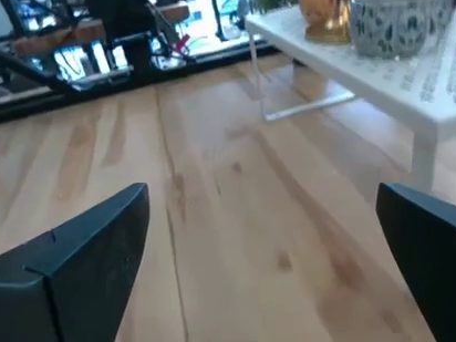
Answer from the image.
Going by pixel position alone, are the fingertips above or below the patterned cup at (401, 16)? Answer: below
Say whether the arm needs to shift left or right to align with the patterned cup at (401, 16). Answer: right
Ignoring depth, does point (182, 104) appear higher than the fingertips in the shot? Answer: yes
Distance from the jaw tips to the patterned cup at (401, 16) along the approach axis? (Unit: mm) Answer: 128
